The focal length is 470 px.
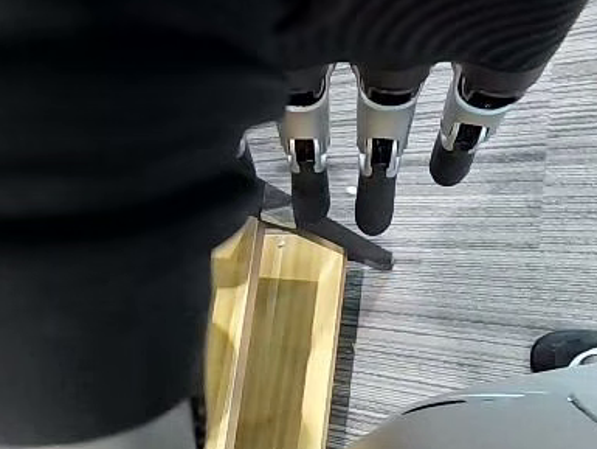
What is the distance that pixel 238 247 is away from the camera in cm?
38.7

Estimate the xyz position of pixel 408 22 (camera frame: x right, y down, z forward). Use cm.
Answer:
(1.5, -2.8, 6.4)

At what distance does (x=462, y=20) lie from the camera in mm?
65

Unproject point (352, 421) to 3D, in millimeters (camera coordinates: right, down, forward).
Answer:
(68, 245, 564)

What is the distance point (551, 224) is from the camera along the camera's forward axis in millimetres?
491

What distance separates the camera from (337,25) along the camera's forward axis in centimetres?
6.2

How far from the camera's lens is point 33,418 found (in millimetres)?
58

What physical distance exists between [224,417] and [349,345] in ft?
0.808

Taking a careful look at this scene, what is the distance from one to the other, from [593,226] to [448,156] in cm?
39.7

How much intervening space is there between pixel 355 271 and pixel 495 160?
22.0 cm

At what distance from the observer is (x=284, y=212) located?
0.394 m

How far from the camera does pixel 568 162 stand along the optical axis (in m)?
0.496

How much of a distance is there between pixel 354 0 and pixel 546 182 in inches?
20.62

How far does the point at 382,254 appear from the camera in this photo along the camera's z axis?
0.553m

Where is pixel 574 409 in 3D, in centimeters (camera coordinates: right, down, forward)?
(7.8, 5.2, 12.3)

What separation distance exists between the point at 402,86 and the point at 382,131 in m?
0.023

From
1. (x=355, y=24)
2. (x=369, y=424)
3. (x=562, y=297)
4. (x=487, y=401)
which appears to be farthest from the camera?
(x=369, y=424)

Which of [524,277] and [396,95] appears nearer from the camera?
[396,95]

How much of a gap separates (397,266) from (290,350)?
0.169m

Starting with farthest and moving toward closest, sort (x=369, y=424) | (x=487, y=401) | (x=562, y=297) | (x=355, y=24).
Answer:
(x=369, y=424) > (x=562, y=297) > (x=487, y=401) > (x=355, y=24)

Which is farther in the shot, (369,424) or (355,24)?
(369,424)

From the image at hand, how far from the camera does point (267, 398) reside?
1.682 feet

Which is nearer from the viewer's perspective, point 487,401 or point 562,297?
point 487,401
